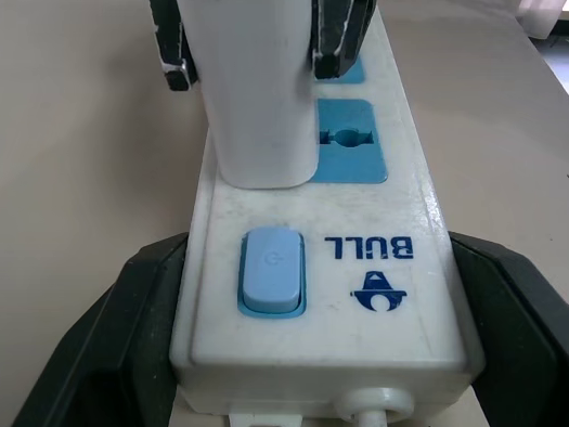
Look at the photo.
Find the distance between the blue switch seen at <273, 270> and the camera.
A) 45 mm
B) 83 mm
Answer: B
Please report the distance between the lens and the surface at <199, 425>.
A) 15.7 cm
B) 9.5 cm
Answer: B
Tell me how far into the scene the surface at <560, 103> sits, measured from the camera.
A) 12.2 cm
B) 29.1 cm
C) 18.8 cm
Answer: C
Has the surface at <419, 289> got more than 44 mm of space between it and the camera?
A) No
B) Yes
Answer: B
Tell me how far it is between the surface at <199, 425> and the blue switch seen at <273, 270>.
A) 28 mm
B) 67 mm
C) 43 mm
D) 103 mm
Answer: C
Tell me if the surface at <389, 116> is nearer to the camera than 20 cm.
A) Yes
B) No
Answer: A
